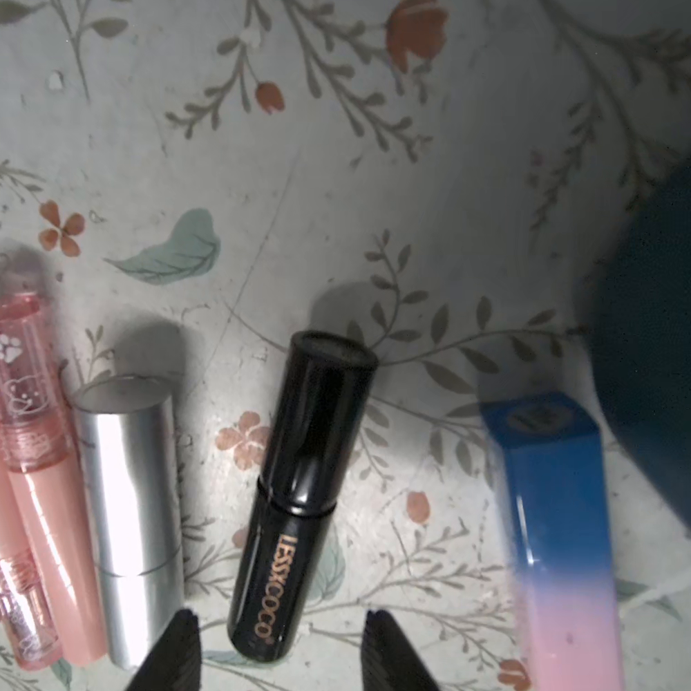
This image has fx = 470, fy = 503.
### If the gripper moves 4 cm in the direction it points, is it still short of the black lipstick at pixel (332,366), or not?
nope

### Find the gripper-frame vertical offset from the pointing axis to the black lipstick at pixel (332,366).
up: 4.6 cm

